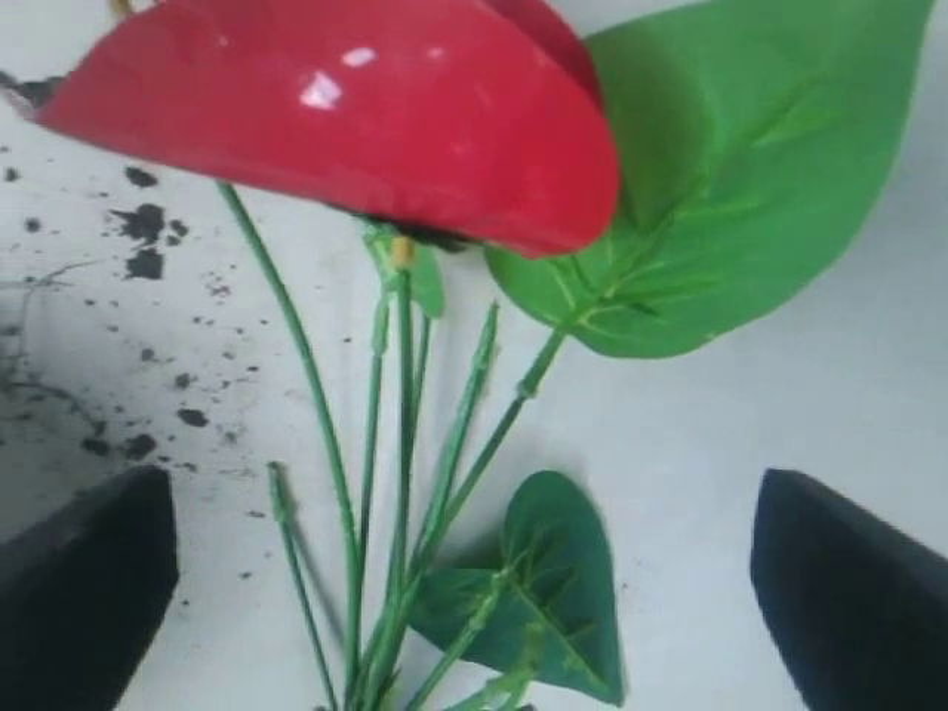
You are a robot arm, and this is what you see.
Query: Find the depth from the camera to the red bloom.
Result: About 0.11 m.
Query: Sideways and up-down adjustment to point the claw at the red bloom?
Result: 0.02 m to the left / 0.06 m up.
